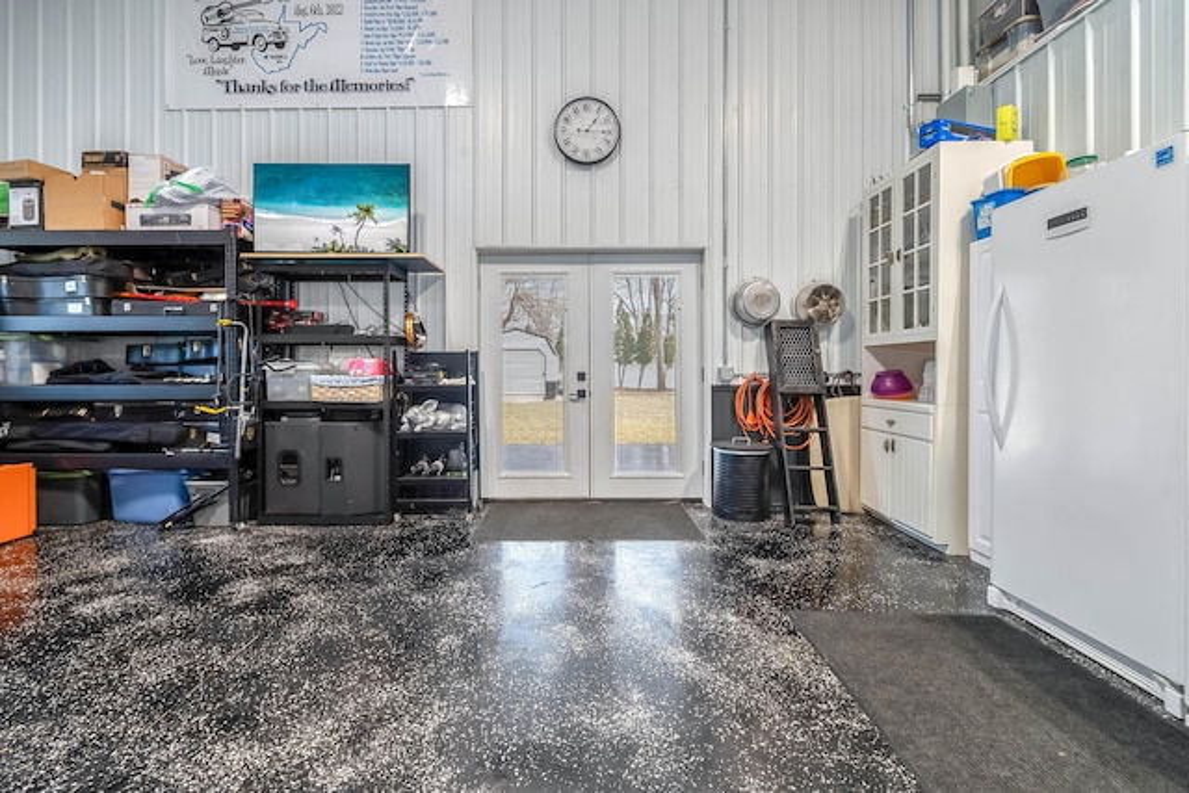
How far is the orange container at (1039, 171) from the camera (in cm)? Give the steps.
Opposite edges: (1002, 180), (1067, 163)
Actual span ≈ 33.7 cm
Span in the image = √((1067 − 1002)² + (180 − 163)²) = 67 px
Focal length ≈ 580 px
Depth = focal length × actual span ÷ span in the image = 580 × 33.7 ÷ 67 = 291.7 cm
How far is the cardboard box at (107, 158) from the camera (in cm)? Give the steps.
Opposite edges: (81, 160), (128, 160)
Actual span ≈ 32.5 cm
Span in the image = 128 − 81 = 47 px
Depth = focal length × actual span ÷ span in the image = 580 × 32.5 ÷ 47 = 401.1 cm
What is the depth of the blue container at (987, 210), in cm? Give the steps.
Opposite edges: (1020, 189), (975, 240)
Actual span ≈ 35.6 cm
Span in the image = √((1020 − 975)² + (240 − 189)²) = 68 px
Depth = focal length × actual span ÷ span in the image = 580 × 35.6 ÷ 68 = 303.6 cm
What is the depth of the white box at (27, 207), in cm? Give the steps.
Opposite edges: (25, 183), (25, 227)
Actual span ≈ 29.3 cm
Span in the image = 227 − 183 = 44 px
Depth = focal length × actual span ÷ span in the image = 580 × 29.3 ÷ 44 = 386.2 cm
